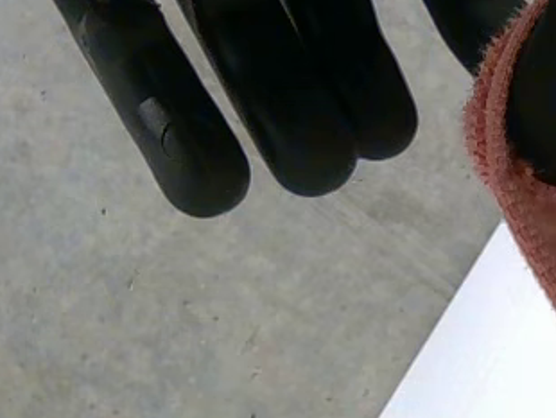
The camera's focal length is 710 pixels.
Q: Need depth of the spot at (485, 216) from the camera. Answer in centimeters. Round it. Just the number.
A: 72
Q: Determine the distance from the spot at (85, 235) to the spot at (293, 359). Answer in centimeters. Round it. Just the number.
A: 22
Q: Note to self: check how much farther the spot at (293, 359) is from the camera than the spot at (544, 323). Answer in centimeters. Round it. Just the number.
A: 18
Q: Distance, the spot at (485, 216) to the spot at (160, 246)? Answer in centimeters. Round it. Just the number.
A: 33
